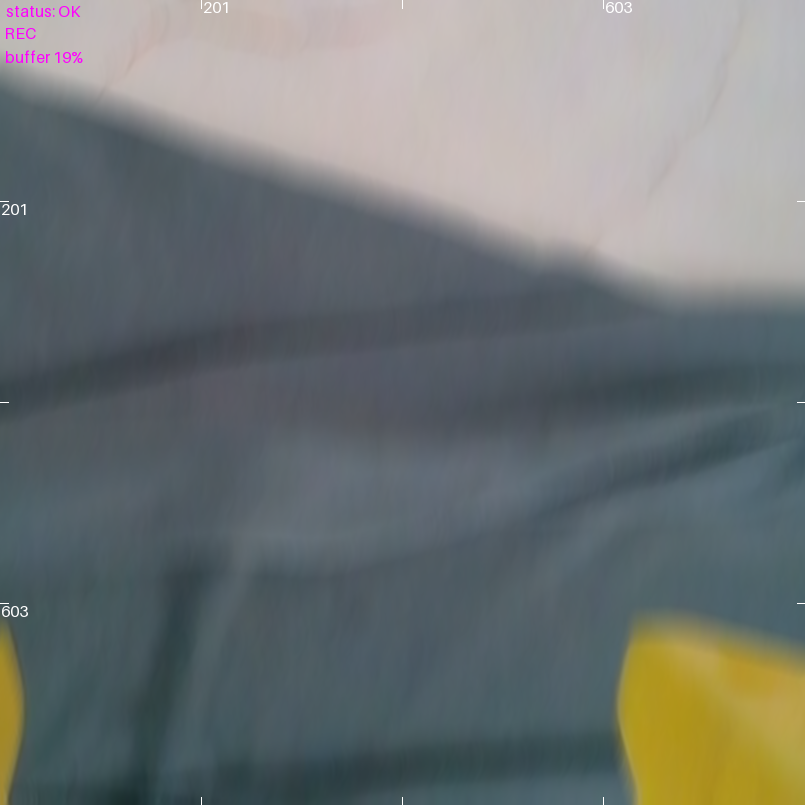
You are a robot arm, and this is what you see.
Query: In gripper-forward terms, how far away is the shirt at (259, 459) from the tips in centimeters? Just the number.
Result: 12.5
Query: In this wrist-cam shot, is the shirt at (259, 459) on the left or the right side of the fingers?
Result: left
